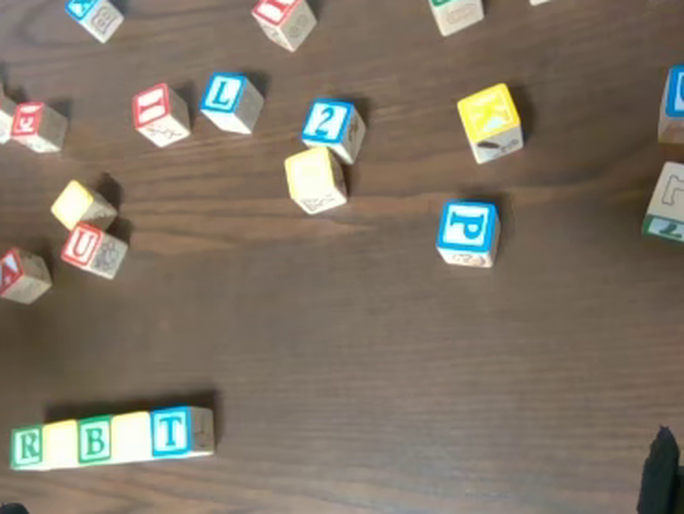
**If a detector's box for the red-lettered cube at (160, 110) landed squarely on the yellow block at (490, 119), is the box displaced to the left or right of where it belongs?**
right

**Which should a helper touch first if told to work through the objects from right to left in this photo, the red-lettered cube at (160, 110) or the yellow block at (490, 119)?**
the yellow block

